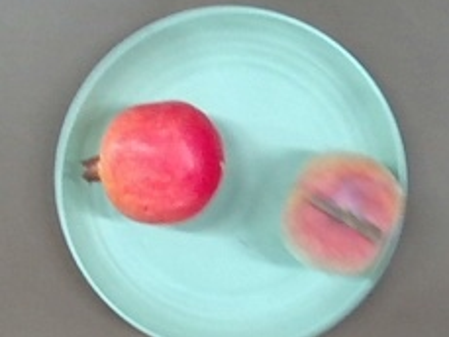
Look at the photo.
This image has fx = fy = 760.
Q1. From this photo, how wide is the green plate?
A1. 23.3 cm

